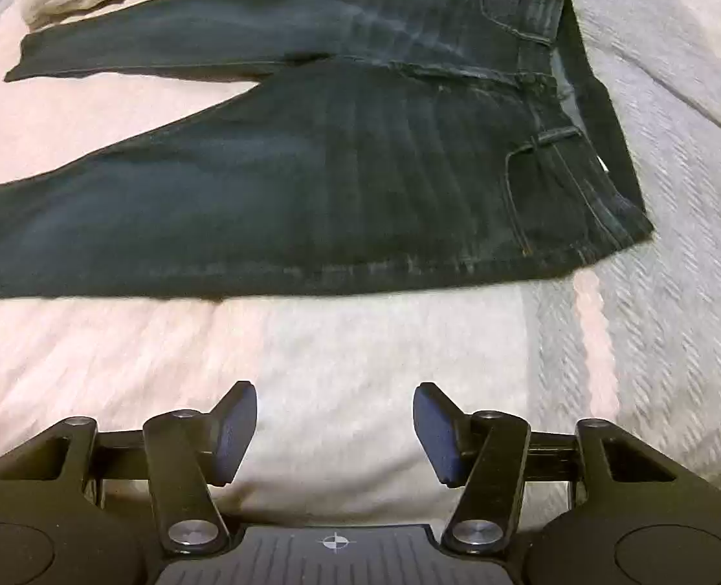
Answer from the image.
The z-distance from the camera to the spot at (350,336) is 355mm.
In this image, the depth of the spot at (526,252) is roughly 368mm.
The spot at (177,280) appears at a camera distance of 395mm.
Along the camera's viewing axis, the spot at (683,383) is 308mm out.
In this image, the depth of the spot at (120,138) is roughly 501mm.
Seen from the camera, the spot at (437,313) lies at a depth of 357mm.
